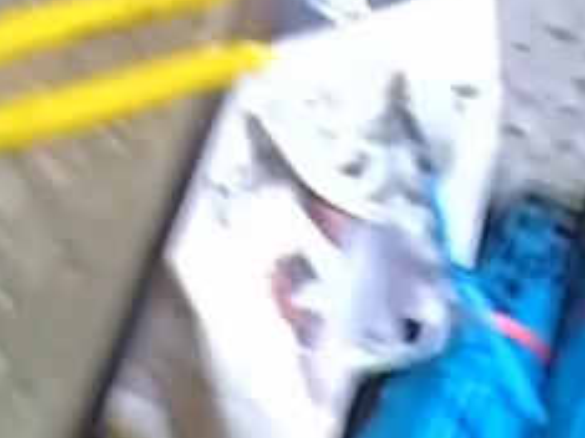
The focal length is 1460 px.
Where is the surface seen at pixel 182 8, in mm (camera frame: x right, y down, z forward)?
(-34, -66, 458)

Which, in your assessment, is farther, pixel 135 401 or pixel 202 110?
pixel 135 401

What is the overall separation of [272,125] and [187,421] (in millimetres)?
210

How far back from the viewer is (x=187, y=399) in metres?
0.919

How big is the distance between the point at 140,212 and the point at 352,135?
45.5 cm

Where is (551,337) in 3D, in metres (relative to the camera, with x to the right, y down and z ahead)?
(0.187, 0.085, 1.052)

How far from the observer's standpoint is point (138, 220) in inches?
16.80

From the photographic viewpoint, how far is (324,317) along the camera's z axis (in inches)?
36.36

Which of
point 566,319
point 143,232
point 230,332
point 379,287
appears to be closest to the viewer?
point 143,232

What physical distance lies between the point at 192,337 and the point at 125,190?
443 mm

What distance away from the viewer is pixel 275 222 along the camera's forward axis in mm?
878

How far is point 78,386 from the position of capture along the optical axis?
390mm

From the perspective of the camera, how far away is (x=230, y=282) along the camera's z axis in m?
0.865

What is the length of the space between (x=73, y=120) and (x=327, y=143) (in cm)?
44.2

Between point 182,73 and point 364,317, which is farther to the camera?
point 364,317

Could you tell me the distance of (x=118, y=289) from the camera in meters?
0.412

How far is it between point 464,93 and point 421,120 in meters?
0.030

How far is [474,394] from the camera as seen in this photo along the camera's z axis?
1004 mm

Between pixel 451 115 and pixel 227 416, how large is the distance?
0.229 metres

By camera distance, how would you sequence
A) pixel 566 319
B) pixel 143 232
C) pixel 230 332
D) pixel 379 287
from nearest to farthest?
pixel 143 232 < pixel 230 332 < pixel 379 287 < pixel 566 319

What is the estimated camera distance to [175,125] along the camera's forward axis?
442 mm

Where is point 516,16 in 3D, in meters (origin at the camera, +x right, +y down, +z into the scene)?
(0.159, -0.144, 1.027)

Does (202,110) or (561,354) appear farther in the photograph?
(561,354)
